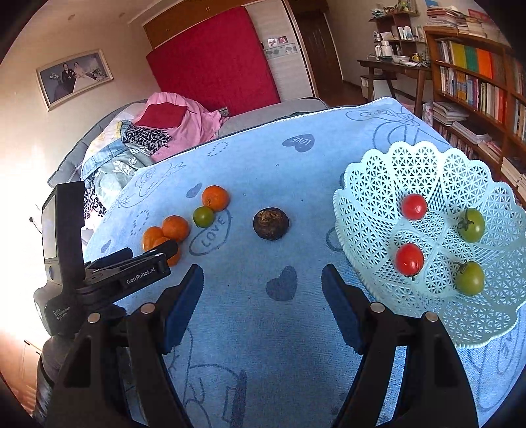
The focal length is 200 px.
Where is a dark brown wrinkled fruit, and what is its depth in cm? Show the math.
Location: (271, 222)
Opposite edges: (258, 235), (283, 211)
Size in pixels = sqrt((283 - 258)^2 + (235 - 211)^2) = 35 px
Real size ≈ 3.9 cm
Depth = focal length * real size / size in pixels = 200 * 3.9 / 35 = 22.3 cm
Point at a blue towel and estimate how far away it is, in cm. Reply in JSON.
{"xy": [263, 356], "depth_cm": 14.3}
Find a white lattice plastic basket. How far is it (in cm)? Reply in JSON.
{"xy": [371, 226], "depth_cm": 17.1}
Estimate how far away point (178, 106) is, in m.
1.672
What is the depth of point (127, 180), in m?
0.891
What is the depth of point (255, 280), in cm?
20.0
